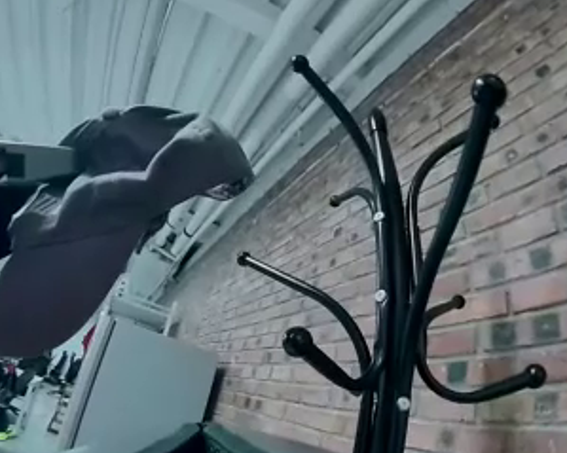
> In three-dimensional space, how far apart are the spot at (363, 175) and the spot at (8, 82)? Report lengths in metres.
2.40
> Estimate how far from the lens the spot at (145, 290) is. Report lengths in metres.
2.96
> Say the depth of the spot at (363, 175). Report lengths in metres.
1.02
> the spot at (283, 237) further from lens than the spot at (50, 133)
nope
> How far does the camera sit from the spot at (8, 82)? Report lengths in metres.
1.42
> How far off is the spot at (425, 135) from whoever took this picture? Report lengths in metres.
0.84
